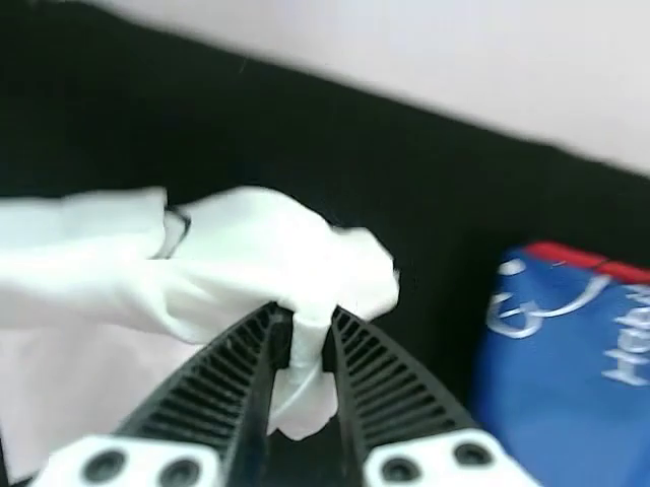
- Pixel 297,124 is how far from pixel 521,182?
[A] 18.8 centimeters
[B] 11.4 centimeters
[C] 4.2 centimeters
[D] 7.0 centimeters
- A
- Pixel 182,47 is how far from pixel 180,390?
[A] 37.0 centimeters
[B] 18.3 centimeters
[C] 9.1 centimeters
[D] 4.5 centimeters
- A
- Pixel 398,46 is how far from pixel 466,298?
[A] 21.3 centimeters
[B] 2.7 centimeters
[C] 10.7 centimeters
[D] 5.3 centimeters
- A
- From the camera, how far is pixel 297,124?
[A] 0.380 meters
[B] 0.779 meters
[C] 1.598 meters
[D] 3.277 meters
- A
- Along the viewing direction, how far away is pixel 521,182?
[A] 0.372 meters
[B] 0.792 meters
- A
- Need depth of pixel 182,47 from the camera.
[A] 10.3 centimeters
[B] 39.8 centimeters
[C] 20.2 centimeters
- B
